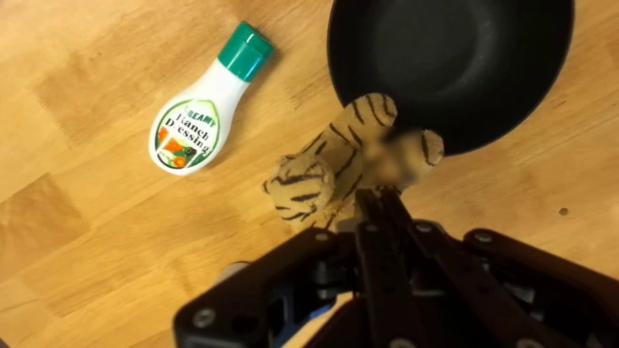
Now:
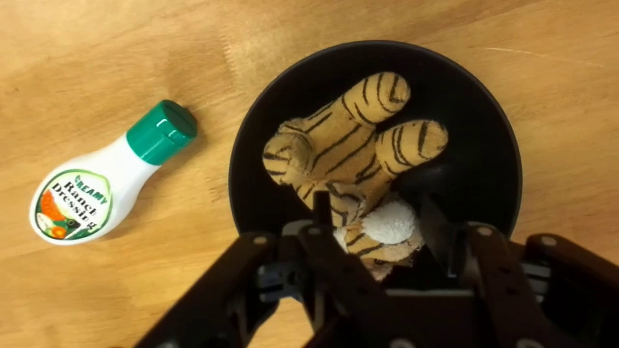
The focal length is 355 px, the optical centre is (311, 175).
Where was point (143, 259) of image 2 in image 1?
[244, 178]
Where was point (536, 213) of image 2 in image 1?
[575, 41]
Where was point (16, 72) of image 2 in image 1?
[95, 37]
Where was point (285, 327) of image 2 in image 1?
hidden
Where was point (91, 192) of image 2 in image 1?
[201, 118]
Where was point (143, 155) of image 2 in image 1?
[238, 73]
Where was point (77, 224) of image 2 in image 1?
[194, 150]
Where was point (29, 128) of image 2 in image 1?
[119, 86]
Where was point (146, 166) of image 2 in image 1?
[241, 84]
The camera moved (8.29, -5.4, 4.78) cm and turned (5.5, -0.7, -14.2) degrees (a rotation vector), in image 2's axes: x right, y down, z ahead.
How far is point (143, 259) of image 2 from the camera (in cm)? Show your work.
Match in image 1: (244, 178)
Lens distortion: small
Without the rotation = (244, 178) rotated by (-5.5, 0.7, 14.2) degrees = (245, 196)
Parallax in x = 245 - 143 = 102 px
Pixels from centre = 245 - 311 = -66 px
Depth = (focal length * move right - pixels from centre * move ahead) / parallax = (355 * 8.29 - (-66) * 4.78) / 102 = (2942.95 - (-315.48)) / 102 = 3258.43 / 102 = 31.9 cm
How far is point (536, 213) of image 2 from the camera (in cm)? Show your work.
Match in image 1: (575, 41)
Lens distortion: small
Without the rotation = (575, 41) rotated by (-5.5, 0.7, 14.2) degrees = (596, 145)
Parallax in y = 145 - 213 = -68 px
Pixels from centre = 145 - 175 = -30 px
Depth = (focal length * move down - pixels from centre * move ahead) / parallax = (355 * (-5.4) - (-30) * 4.78) / (-68) = (-1917 - (-143.4)) / (-68) = -1773.6 / (-68) = 26.1 cm
